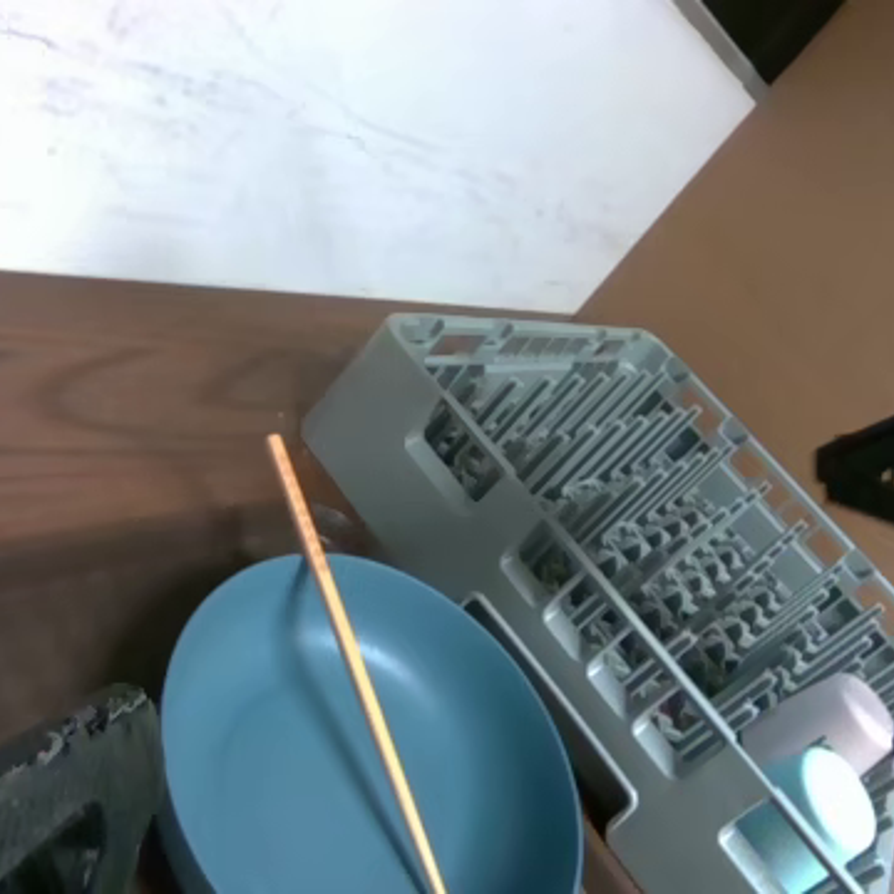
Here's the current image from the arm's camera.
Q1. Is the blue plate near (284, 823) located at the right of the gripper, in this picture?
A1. nope

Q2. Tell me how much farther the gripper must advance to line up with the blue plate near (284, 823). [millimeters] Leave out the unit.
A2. 159

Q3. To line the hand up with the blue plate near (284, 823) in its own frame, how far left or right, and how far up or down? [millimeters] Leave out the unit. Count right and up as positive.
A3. (-102, -215)

